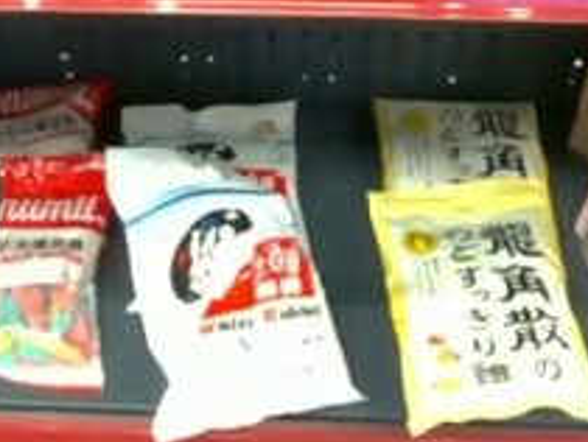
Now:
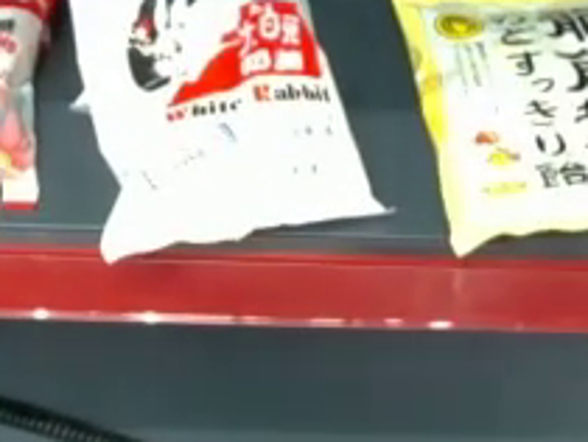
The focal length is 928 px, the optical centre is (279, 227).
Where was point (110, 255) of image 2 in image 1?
[160, 439]
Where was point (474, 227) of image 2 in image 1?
[425, 416]
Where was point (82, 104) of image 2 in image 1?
[135, 310]
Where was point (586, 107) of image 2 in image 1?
[512, 315]
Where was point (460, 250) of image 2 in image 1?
[415, 432]
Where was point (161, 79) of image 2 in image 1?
[195, 295]
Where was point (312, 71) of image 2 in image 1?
[308, 291]
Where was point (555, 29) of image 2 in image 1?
[493, 246]
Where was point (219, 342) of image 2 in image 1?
hidden
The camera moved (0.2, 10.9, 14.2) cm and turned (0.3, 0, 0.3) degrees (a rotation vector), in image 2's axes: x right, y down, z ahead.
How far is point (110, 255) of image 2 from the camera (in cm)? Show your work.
Same point in image 1: (160, 439)
Lens distortion: small
With the camera's turn undone = (160, 439) rotated by (-0.3, 0, -0.3) degrees = (161, 445)
Parallax in y = 445 - 255 = 190 px
Pixels from centre = 445 - 227 = 218 px
Depth = (focal length * move down - pixels from centre * move ahead) / parallax = (928 * 10.9 - 218 * 14.2) / 190 = (10115.2 - 3095.6) / 190 = 7019.6 / 190 = 36.9 cm
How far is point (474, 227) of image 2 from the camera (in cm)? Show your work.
Same point in image 1: (425, 416)
Lens distortion: small
With the camera's turn undone = (425, 416) rotated by (-0.3, 0, -0.3) degrees = (426, 420)
Parallax in y = 420 - 227 = 193 px
Pixels from centre = 420 - 227 = 193 px
Depth = (focal length * move down - pixels from centre * move ahead) / parallax = (928 * 10.9 - 193 * 14.2) / 193 = (10115.2 - 2740.6) / 193 = 7374.6 / 193 = 38.2 cm
